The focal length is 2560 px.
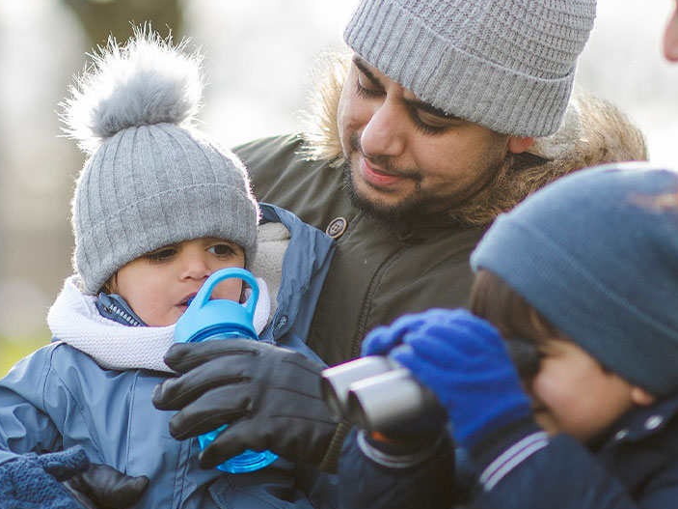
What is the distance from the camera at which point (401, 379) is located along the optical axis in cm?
188

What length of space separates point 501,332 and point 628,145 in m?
0.81

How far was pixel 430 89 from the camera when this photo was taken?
2545 millimetres

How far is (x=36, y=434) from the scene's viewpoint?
2.34 metres

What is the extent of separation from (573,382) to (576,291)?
74mm

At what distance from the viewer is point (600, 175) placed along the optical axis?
1968 mm

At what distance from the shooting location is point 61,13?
6.21m

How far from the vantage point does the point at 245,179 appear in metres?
2.51

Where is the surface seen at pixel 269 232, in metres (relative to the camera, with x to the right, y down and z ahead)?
(-0.07, -0.02, 2.66)

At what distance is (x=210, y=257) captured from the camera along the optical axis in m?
2.45

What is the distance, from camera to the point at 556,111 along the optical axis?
262 centimetres

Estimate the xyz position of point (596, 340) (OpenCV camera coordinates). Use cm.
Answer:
(18, 6, 189)

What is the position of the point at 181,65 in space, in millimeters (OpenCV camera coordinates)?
(-164, -194, 2619)

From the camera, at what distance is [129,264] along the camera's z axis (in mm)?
2437
